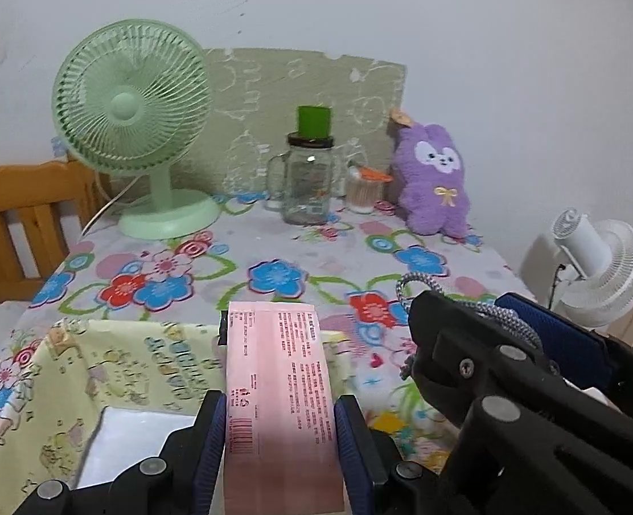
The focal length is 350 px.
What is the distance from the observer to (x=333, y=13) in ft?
1.695

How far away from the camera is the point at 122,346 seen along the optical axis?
195mm

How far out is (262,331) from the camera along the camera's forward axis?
0.137 meters

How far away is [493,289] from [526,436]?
0.483 m

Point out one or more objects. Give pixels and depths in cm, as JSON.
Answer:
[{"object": "yellow cartoon-print fabric box", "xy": [115, 369], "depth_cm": 20.3}, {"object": "flat pink printed pack", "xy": [280, 346], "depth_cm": 13.3}, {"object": "purple plush bunny", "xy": [434, 181], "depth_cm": 57.1}, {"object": "small cup", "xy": [365, 189], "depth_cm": 60.7}, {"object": "green desk fan", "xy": [138, 130], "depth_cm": 37.0}, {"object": "green lid", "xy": [313, 122], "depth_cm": 49.5}]

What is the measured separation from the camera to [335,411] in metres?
0.114

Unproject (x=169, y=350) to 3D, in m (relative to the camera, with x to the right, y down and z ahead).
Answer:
(-0.091, 0.056, 0.199)

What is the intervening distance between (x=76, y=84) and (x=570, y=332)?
0.500 m

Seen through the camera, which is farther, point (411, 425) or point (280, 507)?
point (411, 425)

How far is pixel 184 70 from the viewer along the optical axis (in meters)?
0.358

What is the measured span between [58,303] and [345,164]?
545 mm

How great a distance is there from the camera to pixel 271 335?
13.6 cm

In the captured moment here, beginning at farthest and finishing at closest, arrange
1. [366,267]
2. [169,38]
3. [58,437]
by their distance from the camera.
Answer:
1. [366,267]
2. [169,38]
3. [58,437]

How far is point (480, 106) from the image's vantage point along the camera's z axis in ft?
2.063

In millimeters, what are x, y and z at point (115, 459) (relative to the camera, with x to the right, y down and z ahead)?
(-145, 143, 192)

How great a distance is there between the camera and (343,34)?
0.540m

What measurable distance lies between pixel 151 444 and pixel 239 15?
0.635m

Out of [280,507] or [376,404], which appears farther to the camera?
[376,404]
